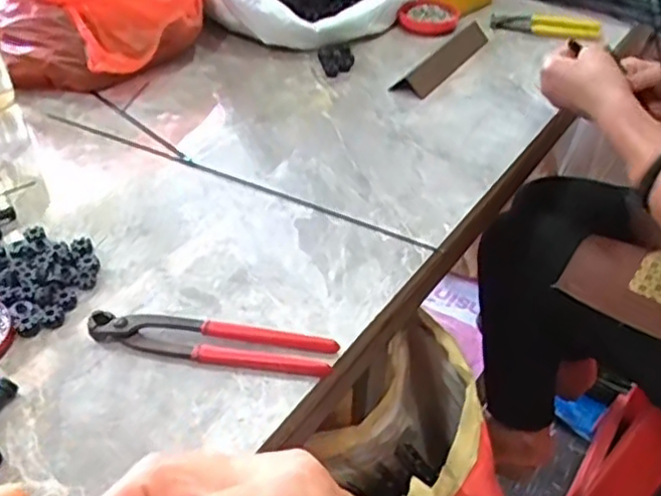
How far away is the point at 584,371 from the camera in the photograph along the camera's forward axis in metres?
1.23

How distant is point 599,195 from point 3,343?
771 millimetres

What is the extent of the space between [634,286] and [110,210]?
0.63 m

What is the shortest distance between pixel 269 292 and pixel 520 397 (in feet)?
2.61

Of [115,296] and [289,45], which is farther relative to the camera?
[289,45]

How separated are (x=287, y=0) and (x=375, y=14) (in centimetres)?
13.0

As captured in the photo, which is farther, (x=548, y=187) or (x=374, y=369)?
(x=548, y=187)

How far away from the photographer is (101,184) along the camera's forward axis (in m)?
0.73

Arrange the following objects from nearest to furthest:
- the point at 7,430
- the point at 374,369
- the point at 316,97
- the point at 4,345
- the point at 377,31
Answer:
the point at 7,430
the point at 4,345
the point at 374,369
the point at 316,97
the point at 377,31

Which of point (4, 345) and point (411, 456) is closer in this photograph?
point (4, 345)

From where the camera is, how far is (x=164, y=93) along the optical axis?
2.938 feet

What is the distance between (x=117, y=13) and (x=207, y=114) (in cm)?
15.5

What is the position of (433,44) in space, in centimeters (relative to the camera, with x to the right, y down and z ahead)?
(14.7, -29.0, 98.0)

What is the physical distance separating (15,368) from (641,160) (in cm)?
62.0

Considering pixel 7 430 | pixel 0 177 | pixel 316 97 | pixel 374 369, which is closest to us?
pixel 7 430

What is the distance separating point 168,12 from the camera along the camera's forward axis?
0.88 meters

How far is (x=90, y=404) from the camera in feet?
1.70

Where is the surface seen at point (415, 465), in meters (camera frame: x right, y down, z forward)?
(0.100, 0.258, 0.803)

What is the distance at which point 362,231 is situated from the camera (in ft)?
2.21

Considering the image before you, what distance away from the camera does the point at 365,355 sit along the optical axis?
613mm

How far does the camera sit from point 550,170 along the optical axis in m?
1.50

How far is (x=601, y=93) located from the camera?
0.68m

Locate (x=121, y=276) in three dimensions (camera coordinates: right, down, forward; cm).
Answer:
(-18.8, 2.5, 62.1)
